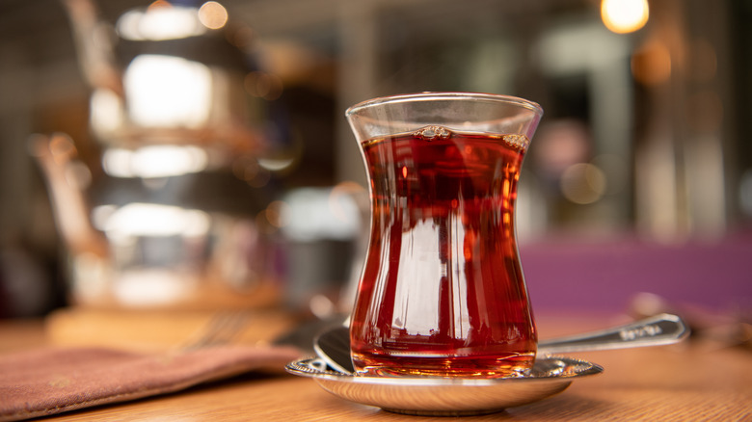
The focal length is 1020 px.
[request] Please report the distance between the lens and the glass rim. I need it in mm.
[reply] 293 mm
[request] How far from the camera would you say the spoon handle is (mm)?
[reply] 348 mm
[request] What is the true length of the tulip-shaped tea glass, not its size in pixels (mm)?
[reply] 84 mm
